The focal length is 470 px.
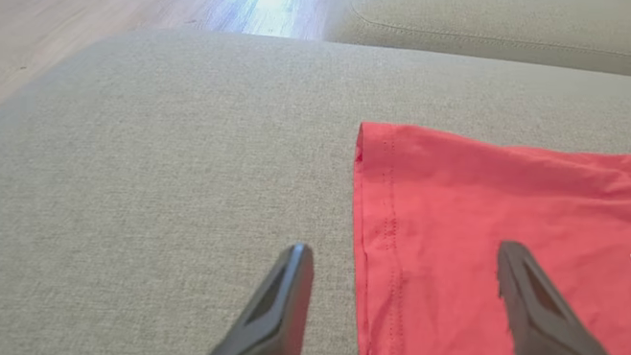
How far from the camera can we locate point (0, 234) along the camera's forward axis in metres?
0.259

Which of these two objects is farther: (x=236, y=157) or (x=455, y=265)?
(x=236, y=157)

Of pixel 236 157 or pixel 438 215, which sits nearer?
pixel 438 215

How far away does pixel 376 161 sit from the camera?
28.5 centimetres

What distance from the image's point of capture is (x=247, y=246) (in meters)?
0.242

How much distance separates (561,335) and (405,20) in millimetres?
609

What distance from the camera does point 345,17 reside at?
0.677 meters

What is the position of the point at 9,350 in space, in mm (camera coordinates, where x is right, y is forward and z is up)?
(-124, 206, -71)

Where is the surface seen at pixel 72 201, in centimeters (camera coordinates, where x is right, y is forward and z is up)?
(-12.9, 27.5, -1.4)

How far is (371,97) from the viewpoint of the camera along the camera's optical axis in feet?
1.186

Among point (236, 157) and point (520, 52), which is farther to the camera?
point (520, 52)

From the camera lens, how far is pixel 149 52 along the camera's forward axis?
440 millimetres

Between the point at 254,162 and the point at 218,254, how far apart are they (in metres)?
0.075

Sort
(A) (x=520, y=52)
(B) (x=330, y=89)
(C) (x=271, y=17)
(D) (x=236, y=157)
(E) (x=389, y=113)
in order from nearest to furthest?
(D) (x=236, y=157) → (E) (x=389, y=113) → (B) (x=330, y=89) → (A) (x=520, y=52) → (C) (x=271, y=17)

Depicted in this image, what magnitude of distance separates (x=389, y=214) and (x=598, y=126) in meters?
0.203

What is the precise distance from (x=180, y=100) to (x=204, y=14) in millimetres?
1289

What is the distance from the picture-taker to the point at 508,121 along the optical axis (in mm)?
333

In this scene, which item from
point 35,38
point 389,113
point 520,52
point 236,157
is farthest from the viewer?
point 35,38

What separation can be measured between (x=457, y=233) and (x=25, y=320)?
0.202 metres

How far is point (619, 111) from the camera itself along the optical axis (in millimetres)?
352

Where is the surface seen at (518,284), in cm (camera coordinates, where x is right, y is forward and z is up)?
(3.9, 8.4, -2.1)

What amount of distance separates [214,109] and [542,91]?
26.5 cm

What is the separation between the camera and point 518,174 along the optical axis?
0.268 meters
